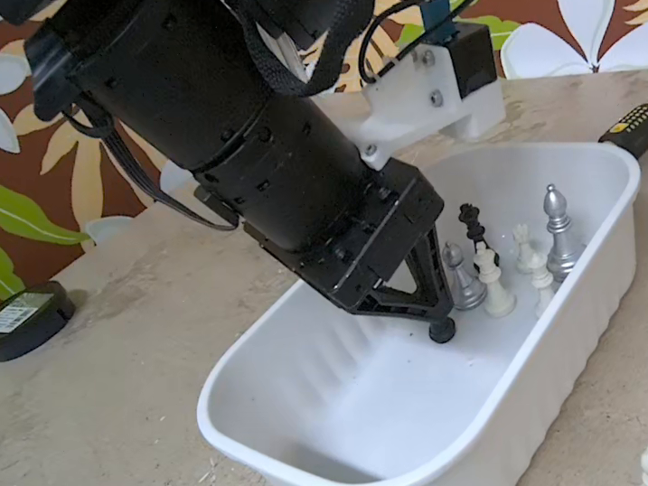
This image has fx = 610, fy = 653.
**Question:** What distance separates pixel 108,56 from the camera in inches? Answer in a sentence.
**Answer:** The distance between the lens and pixel 108,56 is 9.3 inches.

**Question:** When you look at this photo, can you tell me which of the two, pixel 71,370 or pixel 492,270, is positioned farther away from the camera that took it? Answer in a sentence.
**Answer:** Depth comparison of pixel 71,370 and pixel 492,270: the farther is pixel 71,370.

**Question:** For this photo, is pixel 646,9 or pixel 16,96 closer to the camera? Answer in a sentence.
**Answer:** Between pixel 16,96 and pixel 646,9, the nearer to the camera turns out to be pixel 646,9.

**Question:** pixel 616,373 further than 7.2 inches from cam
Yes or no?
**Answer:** Yes

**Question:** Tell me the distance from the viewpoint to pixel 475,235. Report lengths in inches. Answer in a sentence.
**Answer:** The estimated depth of pixel 475,235 from the camera is 15.3 inches.

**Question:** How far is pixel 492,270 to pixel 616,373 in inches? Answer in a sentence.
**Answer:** Measured in 3D, the distance from pixel 492,270 to pixel 616,373 is 3.8 inches.

